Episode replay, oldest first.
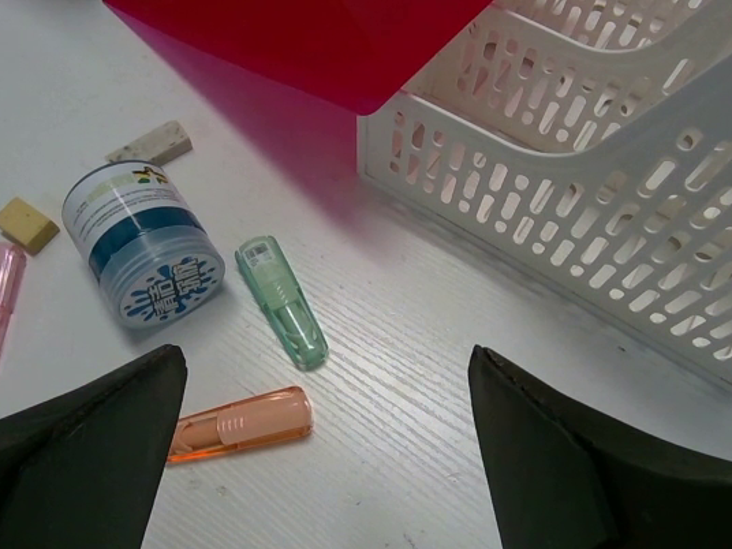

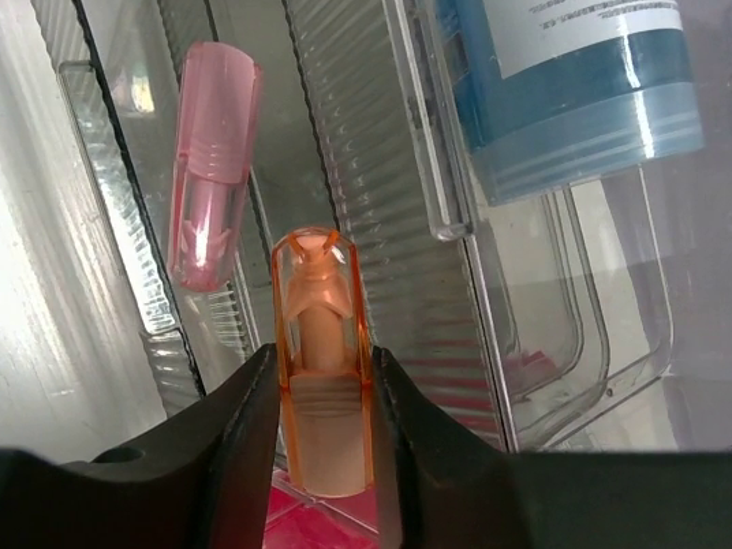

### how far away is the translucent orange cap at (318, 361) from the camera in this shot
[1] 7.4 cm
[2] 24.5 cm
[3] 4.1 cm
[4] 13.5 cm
4

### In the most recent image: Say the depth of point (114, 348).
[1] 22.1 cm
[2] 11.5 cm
1

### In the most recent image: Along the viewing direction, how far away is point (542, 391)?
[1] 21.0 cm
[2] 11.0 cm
1

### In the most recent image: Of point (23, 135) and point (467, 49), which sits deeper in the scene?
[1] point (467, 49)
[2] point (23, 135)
2

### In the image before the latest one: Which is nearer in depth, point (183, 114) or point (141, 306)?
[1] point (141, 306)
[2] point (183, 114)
1

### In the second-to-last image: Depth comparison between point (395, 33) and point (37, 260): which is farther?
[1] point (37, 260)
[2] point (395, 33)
1

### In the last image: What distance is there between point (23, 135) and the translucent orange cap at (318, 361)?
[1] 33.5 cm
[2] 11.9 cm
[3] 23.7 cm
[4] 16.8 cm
4

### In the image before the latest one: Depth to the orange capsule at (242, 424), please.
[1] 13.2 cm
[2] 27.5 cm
2

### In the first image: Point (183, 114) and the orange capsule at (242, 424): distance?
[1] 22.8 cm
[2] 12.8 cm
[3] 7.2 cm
1

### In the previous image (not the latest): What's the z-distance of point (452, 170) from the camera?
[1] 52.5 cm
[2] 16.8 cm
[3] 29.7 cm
3

